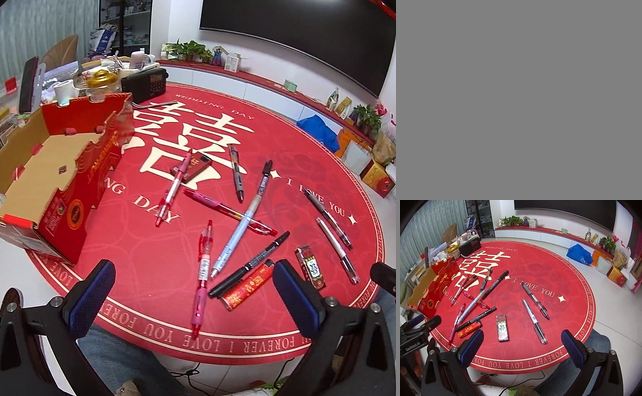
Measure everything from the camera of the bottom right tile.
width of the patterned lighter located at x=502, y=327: 25 millimetres
